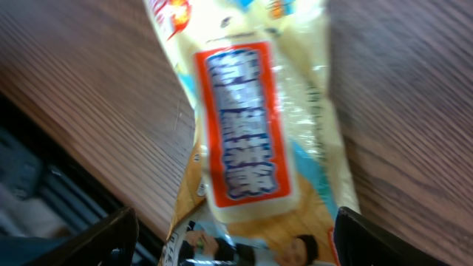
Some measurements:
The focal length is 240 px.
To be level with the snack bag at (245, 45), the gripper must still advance 6 cm.
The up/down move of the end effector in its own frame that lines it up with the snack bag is 6 cm up.
